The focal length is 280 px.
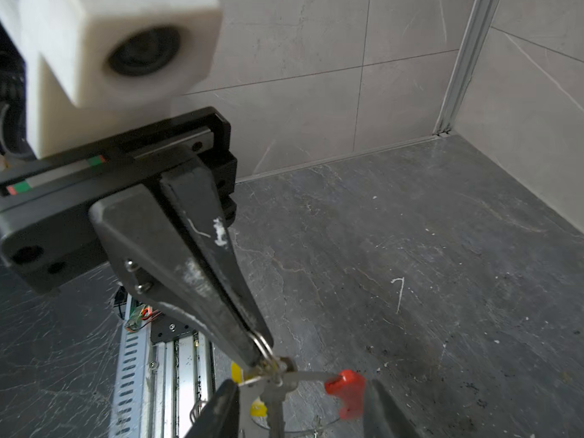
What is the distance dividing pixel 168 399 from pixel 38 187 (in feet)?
1.256

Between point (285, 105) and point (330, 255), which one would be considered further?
point (285, 105)

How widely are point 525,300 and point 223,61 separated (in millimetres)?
696

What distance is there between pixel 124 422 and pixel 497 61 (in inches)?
38.25

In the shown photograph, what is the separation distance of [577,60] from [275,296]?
683 millimetres

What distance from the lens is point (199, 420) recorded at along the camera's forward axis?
2.85 inches

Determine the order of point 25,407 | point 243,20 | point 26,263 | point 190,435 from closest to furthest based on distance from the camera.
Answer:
point 190,435 < point 26,263 < point 25,407 < point 243,20

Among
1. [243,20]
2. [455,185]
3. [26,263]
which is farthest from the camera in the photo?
[455,185]

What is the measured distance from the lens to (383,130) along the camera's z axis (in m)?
0.816

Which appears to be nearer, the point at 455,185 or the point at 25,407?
the point at 25,407

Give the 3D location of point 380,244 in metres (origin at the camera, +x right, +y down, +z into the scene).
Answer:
(0.171, 0.048, 0.543)

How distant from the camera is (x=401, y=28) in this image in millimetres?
660

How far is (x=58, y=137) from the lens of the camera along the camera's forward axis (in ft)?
0.342

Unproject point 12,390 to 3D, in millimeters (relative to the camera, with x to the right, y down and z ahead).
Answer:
(-396, 228, 409)

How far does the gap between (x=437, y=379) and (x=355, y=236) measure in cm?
26.2

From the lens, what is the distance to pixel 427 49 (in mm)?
705

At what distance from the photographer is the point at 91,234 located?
0.115 m

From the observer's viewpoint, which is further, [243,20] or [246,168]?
[246,168]

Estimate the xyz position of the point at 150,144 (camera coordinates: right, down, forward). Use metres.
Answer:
(-0.063, -0.031, 0.130)

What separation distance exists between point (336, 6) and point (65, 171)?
65.4 centimetres

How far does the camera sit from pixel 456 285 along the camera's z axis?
472mm

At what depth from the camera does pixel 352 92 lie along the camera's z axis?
724 millimetres

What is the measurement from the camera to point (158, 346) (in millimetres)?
435
